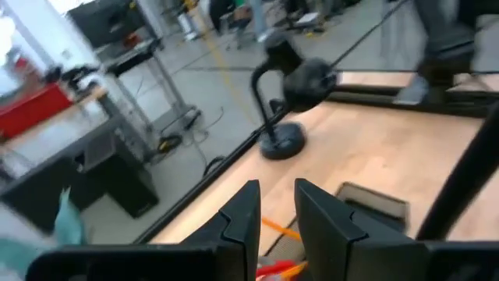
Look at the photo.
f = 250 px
What left/right and up/down correction puts the lamp @ 309,74 dead ahead of the jaws? Answer: Right by 10.1 centimeters, then up by 1.3 centimeters.
How much further along its pointing direction must the tool tip go to reach the level of the lamp @ 309,74? Answer: 41.5 centimeters.
